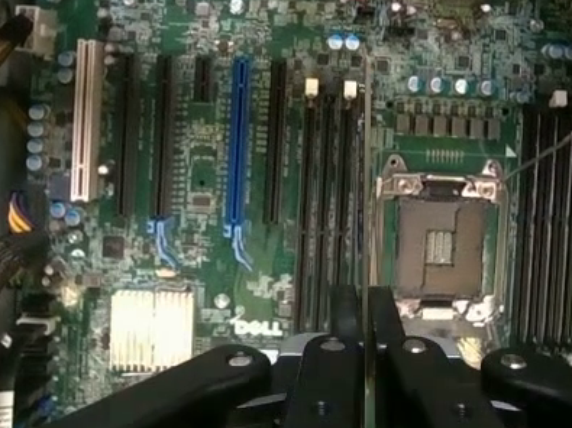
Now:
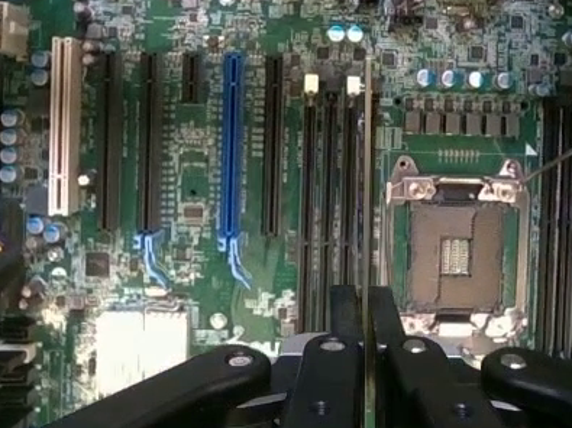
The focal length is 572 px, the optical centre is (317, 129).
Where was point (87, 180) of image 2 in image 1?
[106, 169]
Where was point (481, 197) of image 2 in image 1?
[464, 194]
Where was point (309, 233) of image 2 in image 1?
[306, 223]
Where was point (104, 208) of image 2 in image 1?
[121, 196]
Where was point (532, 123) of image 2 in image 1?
[512, 127]
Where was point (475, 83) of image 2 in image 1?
[461, 89]
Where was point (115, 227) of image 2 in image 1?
[130, 213]
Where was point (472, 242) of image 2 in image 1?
[455, 234]
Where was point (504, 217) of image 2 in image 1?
[485, 213]
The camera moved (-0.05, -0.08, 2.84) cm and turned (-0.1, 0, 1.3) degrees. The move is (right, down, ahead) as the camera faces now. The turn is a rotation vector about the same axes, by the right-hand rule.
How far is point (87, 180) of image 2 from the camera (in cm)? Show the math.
Match in image 1: (106, 169)
Lens distortion: small
With the camera's turn undone = (106, 169) rotated by (0.1, 0, -1.3) degrees = (107, 173)
Parallax in x = 107 − 87 = 20 px
Pixels from centre = 107 − 317 = -210 px
Depth = (focal length × move right − pixels from centre × move ahead) ÷ parallax = (572 × (-0.05) − (-210) × 2.84) ÷ 20 = (-28.6 − (-596.4)) ÷ 20 = 567.8 ÷ 20 = 28.4 cm
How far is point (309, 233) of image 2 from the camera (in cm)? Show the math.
Match in image 1: (306, 223)
Lens distortion: small
With the camera's turn undone = (306, 223) rotated by (0.1, 0, -1.3) degrees = (308, 222)
Parallax in y = 222 − 233 = -11 px
Pixels from centre = 222 − 129 = 93 px
Depth = (focal length × move down − pixels from centre × move ahead) ÷ parallax = (572 × (-0.08) − 93 × 2.84) ÷ (-11) = (-45.76 − 264.12) ÷ (-11) = -309.88 ÷ (-11) = 28.2 cm
